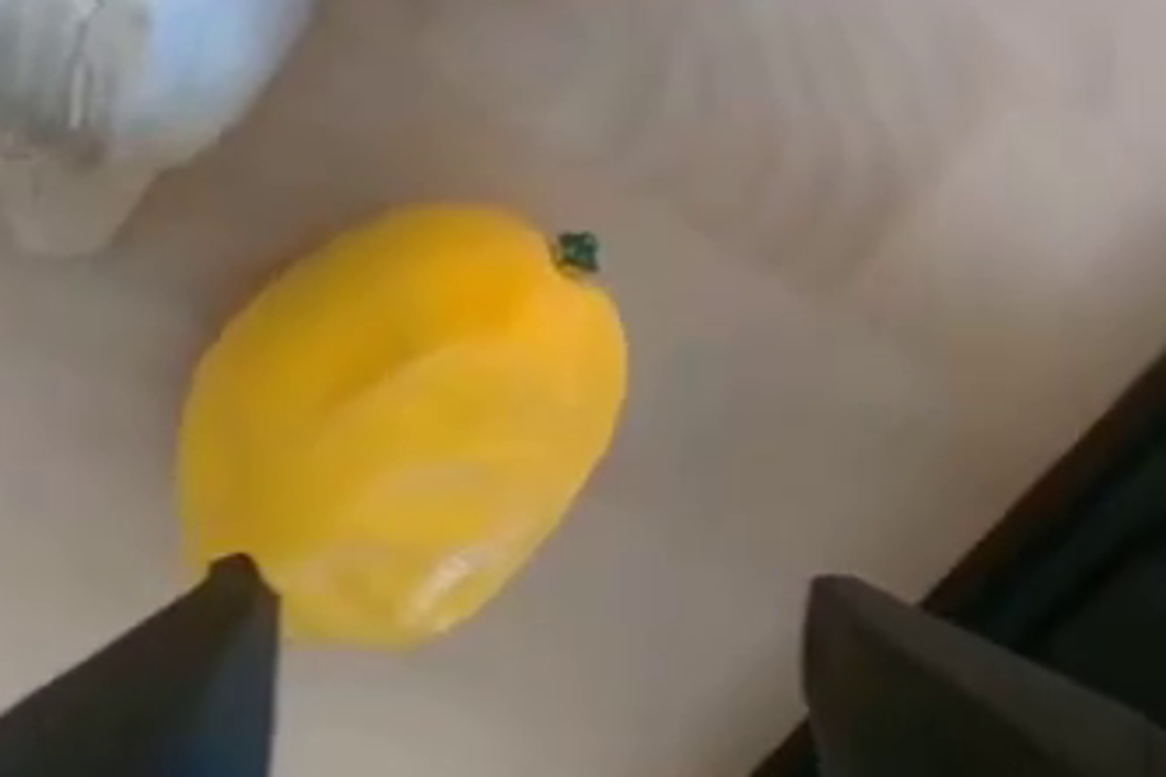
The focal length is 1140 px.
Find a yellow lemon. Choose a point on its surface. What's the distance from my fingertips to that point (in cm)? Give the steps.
Where the fingertips would meet: pixel (561, 614), depth ≈ 10.9 cm
Yellow lemon: pixel (411, 379), depth ≈ 13.4 cm
Ahead = object depth - fingertip depth = 13.4 - 10.9 = 2.5 cm
Right of the fingertips ≈ -1.5 cm
Down from the fingertips ≈ -2.3 cm
Distance = sqrt(ahead^2 + right^2 + down^2) = sqrt(2.5^2 + (-1.5)^2 + (-2.3)^2) = 3.7 cm
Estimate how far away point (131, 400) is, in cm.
17.4
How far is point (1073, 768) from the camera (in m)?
0.070
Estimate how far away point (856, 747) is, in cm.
9.6
